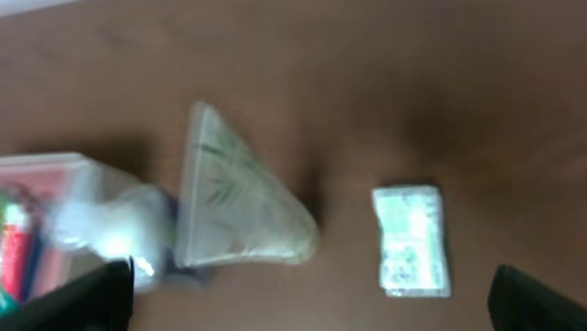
1. Which is closer: the spot at pixel [82, 63], the spot at pixel [410, 186]? Tell me briefly.
Closer: the spot at pixel [410, 186]
2. Is the spot at pixel [281, 138] more than 30 centimeters from where the picture was taken?
Yes.
3. I want to know how far the spot at pixel [372, 306] is from the camera. Tell me briefly.
32.3 centimeters from the camera.
4. Find the distance between the spot at pixel [410, 186] and the spot at pixel [372, 306]. Tell me briefly.
Estimated: 11.5 centimeters.
5. Estimate depth: the spot at pixel [146, 166]. Tell me briefly.
The spot at pixel [146, 166] sits about 42.3 centimeters away.
6. Which one is closer to the lens, the spot at pixel [453, 283] or the spot at pixel [159, 152], in this image? Tell me briefly.
The spot at pixel [453, 283] is nearer the lens.
